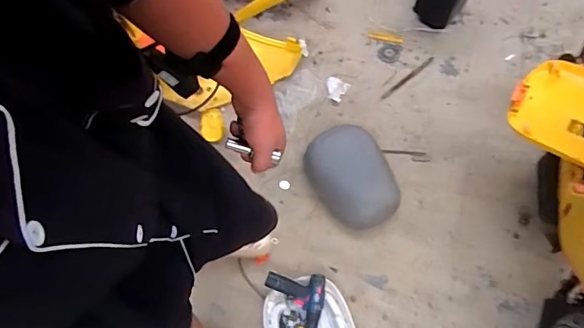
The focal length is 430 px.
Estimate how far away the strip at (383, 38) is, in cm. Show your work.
Edges: (367, 34), (403, 40)
True size ≈ 15.2 cm
Size in pixels = sqrt((403 - 367)^2 + (40 - 34)^2) = 36 px
Distance = focal length * true size / size in pixels = 430 * 15.2 / 36 = 181.6 cm
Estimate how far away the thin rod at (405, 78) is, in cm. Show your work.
Edges: (381, 98), (434, 58)
True size ≈ 26.7 cm
Size in pixels = sqrt((434 - 381)^2 + (98 - 58)^2) = 66 px
Distance = focal length * true size / size in pixels = 430 * 26.7 / 66 = 174.0 cm
